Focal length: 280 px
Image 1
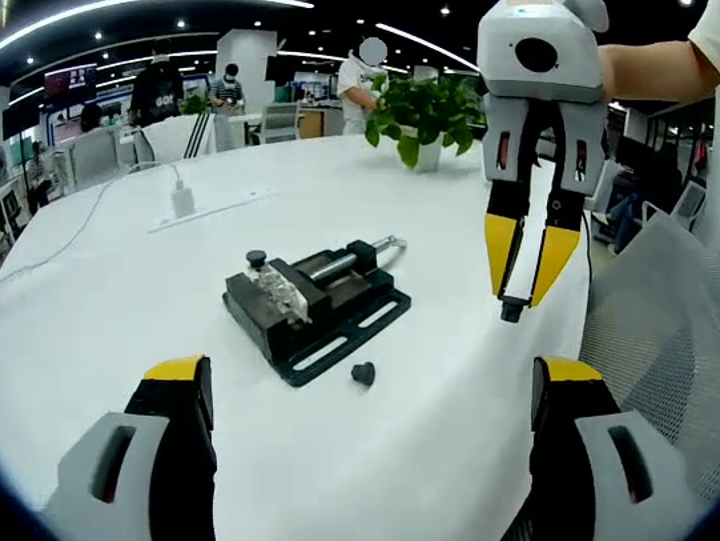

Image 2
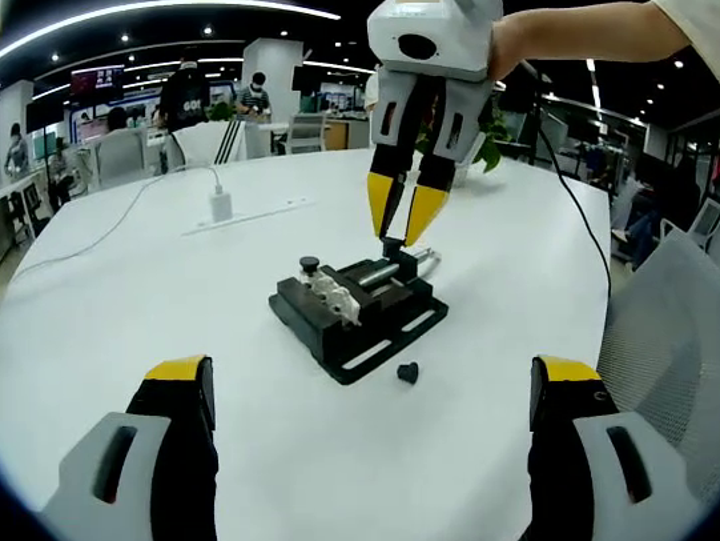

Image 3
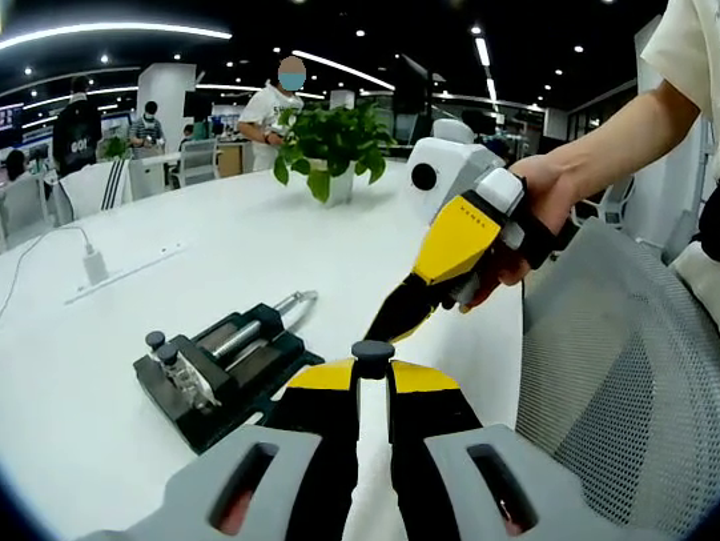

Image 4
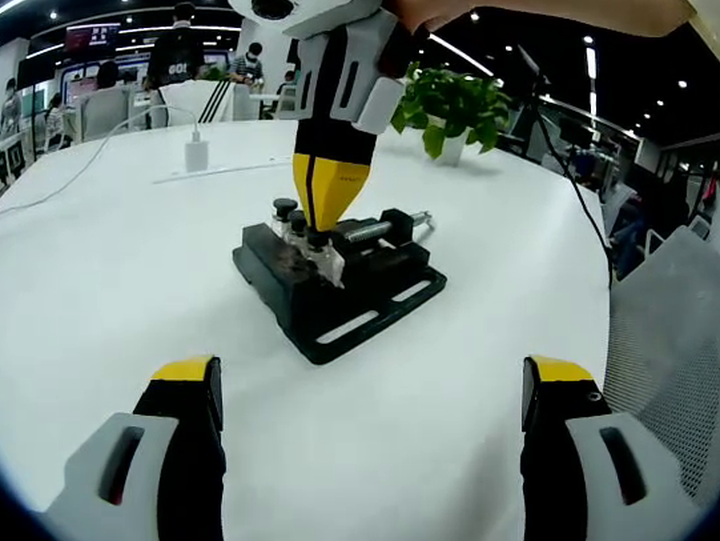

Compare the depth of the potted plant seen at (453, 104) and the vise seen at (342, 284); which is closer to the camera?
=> The vise
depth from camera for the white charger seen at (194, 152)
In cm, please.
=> About 36.7 centimeters
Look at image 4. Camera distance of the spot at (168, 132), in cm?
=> About 67.2 centimeters
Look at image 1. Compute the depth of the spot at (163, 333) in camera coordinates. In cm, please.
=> About 21.9 centimeters
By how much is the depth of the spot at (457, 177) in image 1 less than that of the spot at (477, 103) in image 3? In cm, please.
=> 401.1 centimeters
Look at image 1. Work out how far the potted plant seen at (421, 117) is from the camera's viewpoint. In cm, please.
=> About 64.7 centimeters
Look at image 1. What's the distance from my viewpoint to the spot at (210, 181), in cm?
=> About 61.7 centimeters
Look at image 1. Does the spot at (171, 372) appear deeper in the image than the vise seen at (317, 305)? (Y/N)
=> N
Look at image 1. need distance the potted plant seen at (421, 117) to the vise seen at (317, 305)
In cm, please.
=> About 63.2 centimeters
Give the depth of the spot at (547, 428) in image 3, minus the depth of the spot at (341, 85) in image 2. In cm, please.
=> -498.5 centimeters
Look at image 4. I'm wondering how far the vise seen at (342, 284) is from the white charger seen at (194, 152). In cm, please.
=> About 36.5 centimeters
